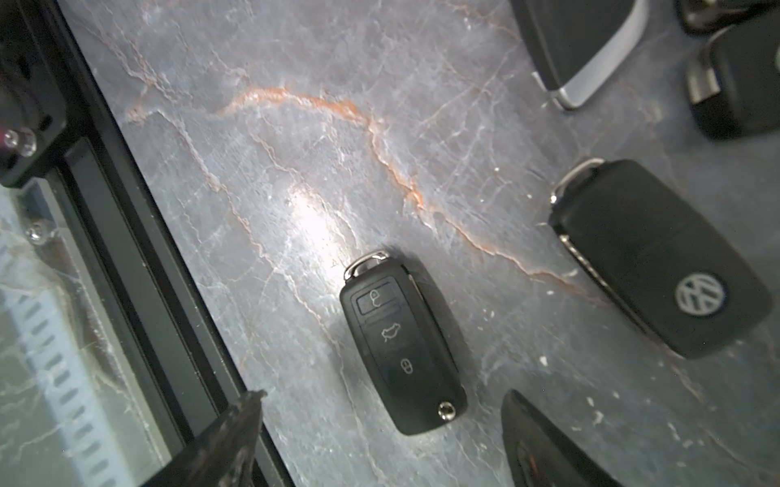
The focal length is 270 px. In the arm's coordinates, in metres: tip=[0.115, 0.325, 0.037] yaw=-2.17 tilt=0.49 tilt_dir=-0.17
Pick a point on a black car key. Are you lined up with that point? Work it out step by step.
Black car key: pixel (404, 352)
Spot straight below the gripper: (390, 380)
Error right in the image ≈ 0.006 m
Error up in the image ≈ 0.010 m
Image right, in the arm's axes = (cos(yaw), sin(yaw)) = (cos(-2.17), sin(-2.17)) = (-0.564, -0.826)
Image up, in the arm's axes = (-sin(yaw), cos(yaw)) = (0.826, -0.564)
Move = error right * image right + error up * image up = 0.006 * (-0.564, -0.826) + 0.010 * (0.826, -0.564) = (0.005, -0.011) m
New position = tip + move = (0.115, 0.325) + (0.005, -0.011) = (0.120, 0.314) m
Distance to move = sqrt(0.005^2 + (-0.011)^2) = 0.012 m
Lined up (within 0.02 m)? 0.012 < 0.02, so yes
